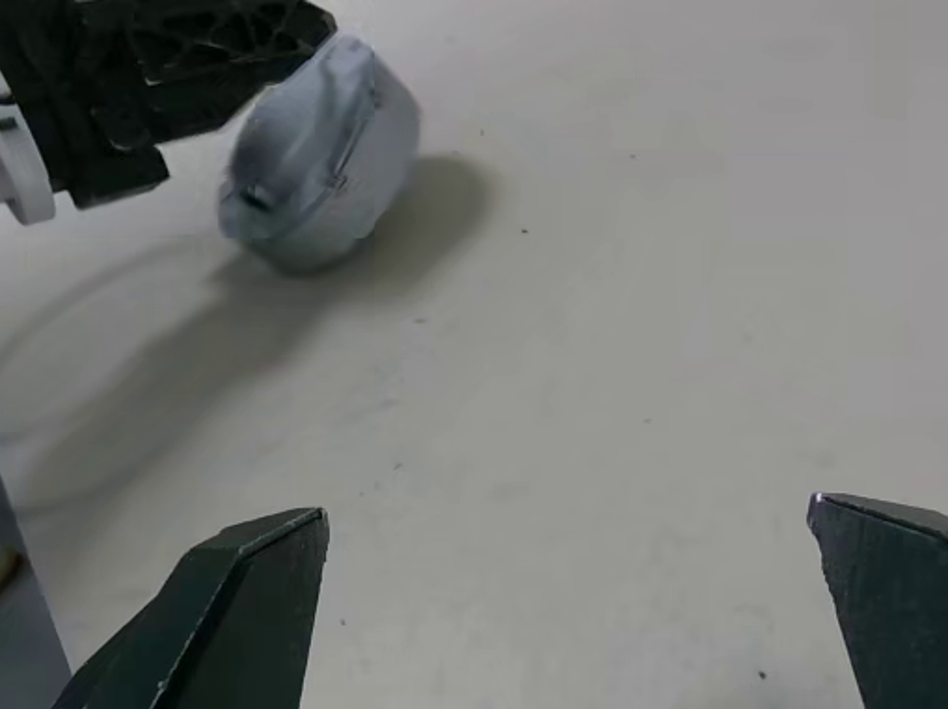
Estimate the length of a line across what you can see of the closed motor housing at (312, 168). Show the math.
Actual size ≈ 8.1 cm
Opposite edges: (255, 251), (385, 63)
Size in pixels = √((385 - 255)² + (251 - 63)²) = 229 px
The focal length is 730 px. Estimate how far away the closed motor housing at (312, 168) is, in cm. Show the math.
Depth = focal length · actual size / size in pixels = 730 · 8.1 / 229 = 25.8 cm
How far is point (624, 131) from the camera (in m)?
0.283
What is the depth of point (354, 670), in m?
0.173
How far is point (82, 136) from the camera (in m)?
0.220
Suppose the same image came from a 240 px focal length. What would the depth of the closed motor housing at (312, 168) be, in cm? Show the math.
Depth = focal length · actual size / size in pixels = 240 · 8.1 / 229 = 8.5 cm
